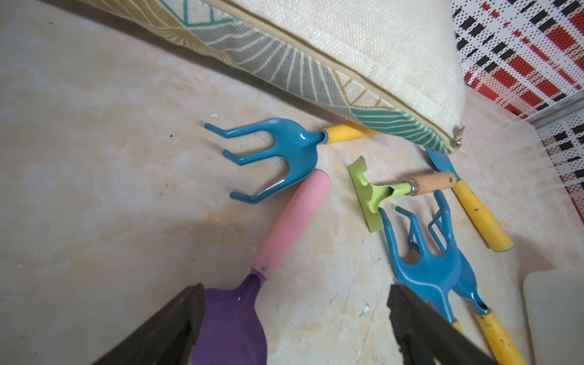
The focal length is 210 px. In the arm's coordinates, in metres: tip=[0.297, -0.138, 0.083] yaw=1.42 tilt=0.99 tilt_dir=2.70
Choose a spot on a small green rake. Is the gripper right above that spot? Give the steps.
Small green rake: pixel (373, 192)
Spot straight below the gripper: (261, 293)
Error right in the image ≈ 0.112 m
Error up in the image ≈ 0.088 m
Image right, in the arm's axes = (cos(yaw), sin(yaw)) = (cos(1.42), sin(1.42)) = (0.150, 0.989)
Image up, in the arm's axes = (-sin(yaw), cos(yaw)) = (-0.989, 0.150)
Move = error right × image right + error up × image up = 0.112 × (0.150, 0.989) + 0.088 × (-0.989, 0.150) = (-0.070, 0.124) m
Target = tip + move = (0.297, -0.138) + (-0.070, 0.124) = (0.227, -0.014) m
Distance to move = √((-0.070)² + 0.124²) = 0.142 m
Lined up (within 0.02 m)? 0.142 ≥ 0.02, so no
